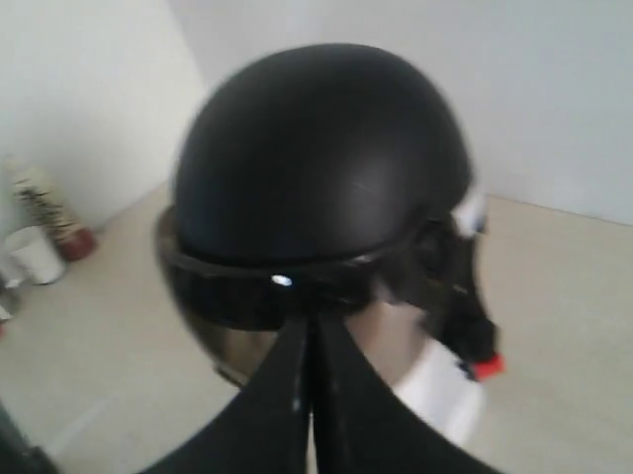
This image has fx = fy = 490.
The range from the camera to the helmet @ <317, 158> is 26.6 cm.
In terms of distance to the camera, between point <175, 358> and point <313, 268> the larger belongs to point <175, 358>.
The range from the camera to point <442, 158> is 29.7 cm.
